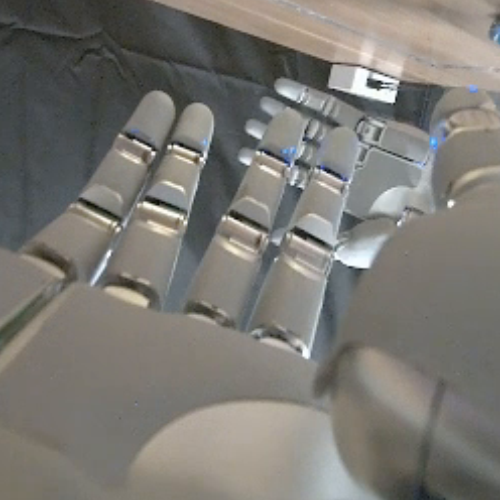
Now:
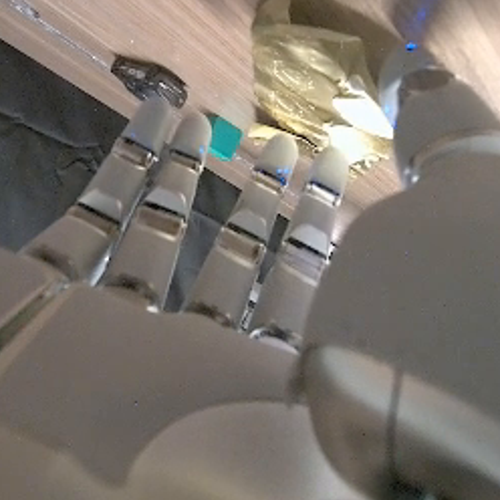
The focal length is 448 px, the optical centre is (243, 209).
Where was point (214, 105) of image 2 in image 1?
out of view
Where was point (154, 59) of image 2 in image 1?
out of view
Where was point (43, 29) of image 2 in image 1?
out of view
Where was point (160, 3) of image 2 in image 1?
out of view
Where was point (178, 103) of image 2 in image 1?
out of view
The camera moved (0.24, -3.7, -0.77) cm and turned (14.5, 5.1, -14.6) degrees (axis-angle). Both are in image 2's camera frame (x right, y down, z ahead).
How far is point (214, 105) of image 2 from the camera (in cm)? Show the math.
In image 1: out of view, so can't triangulate
Depth by eye ≈ 34.5 cm
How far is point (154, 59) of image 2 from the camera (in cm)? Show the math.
In image 1: out of view, so can't triangulate
Depth by eye ≈ 31.2 cm
